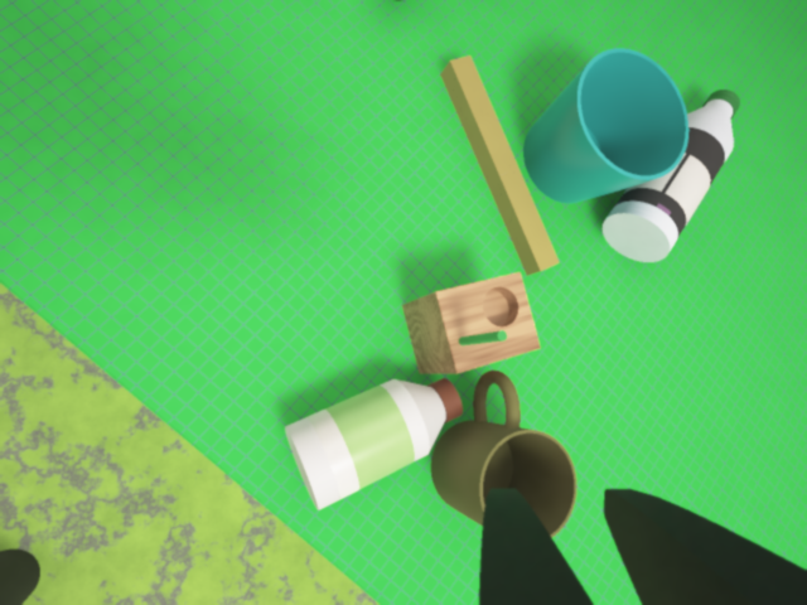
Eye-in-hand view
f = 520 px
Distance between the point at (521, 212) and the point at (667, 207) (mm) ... 123
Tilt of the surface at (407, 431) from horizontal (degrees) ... 5
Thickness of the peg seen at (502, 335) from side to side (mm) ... 6
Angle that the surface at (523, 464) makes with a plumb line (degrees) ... 1
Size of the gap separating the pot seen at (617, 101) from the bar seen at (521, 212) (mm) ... 20
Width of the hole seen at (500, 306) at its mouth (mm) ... 28
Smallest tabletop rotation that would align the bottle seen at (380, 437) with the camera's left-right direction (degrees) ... 22
